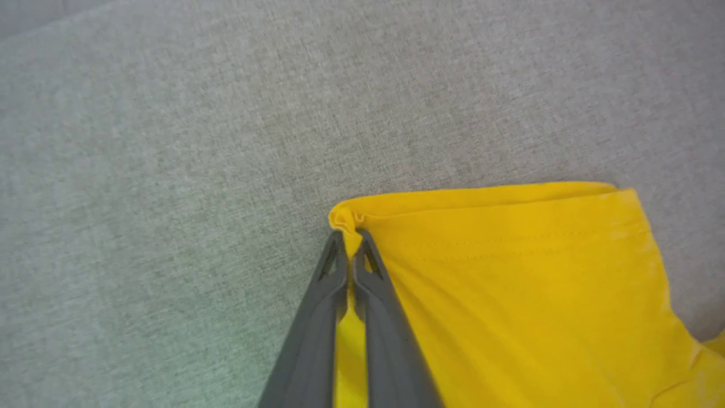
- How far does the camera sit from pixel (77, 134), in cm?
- ~10.5 cm
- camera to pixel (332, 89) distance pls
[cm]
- ~11.1 cm
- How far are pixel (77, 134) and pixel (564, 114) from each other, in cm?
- ~20.0 cm
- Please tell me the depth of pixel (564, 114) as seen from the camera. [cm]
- ~11.8 cm
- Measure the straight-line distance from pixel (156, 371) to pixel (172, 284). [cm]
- ~3.2 cm
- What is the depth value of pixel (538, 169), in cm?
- ~11.5 cm
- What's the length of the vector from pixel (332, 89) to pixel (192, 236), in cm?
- ~7.8 cm
